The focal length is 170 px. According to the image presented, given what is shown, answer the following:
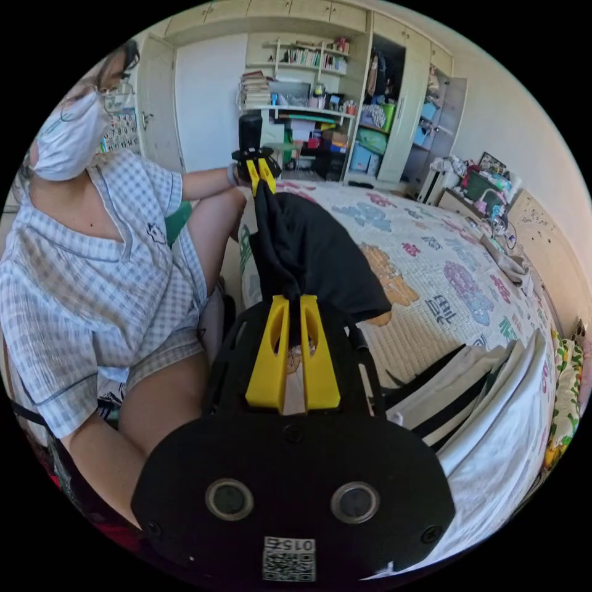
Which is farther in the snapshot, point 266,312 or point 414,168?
point 414,168

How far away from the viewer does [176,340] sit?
14.32 inches

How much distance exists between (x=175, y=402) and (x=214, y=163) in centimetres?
312.9

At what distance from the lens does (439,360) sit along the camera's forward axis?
23.3 centimetres

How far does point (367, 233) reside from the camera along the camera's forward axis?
0.432 metres

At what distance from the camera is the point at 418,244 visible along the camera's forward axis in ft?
1.418

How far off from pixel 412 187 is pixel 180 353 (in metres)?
3.748

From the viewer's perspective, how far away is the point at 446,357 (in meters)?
0.232

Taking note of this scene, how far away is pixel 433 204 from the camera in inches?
64.49

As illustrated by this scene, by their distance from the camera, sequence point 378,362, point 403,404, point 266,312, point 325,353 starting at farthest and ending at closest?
point 378,362 → point 403,404 → point 266,312 → point 325,353

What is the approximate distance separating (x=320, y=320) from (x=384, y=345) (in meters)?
0.211

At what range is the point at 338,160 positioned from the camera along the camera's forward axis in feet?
6.192

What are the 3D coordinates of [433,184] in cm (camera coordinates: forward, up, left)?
(152.7, 148.3, -181.7)

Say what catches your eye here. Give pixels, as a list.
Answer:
- wardrobe (399, 132)
- black t-shirt (320, 259)

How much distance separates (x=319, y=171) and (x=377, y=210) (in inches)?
91.15

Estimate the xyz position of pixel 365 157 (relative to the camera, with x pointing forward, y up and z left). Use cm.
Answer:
(198.7, 213.3, -108.4)

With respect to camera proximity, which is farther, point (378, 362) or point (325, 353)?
point (378, 362)

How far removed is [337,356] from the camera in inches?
2.95
